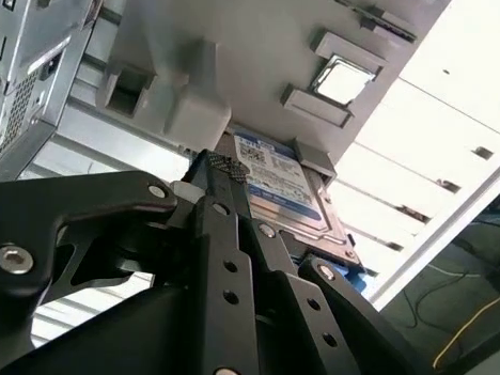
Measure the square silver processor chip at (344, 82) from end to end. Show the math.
Actual span ≈ 3.7 cm
Edges: (321, 71), (362, 91)
Apparent span = √((362 - 321)² + (91 - 71)²) = 46 px
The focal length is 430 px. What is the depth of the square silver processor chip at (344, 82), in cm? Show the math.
Distance = focal length × actual span / apparent span = 430 × 3.7 / 46 = 34.6 cm
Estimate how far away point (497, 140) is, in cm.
37.1
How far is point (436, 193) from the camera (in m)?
0.402
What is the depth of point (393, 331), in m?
0.102
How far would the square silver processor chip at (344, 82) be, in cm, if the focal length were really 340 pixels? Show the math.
Distance = focal length × actual span / apparent span = 340 × 3.7 / 46 = 27.3 cm
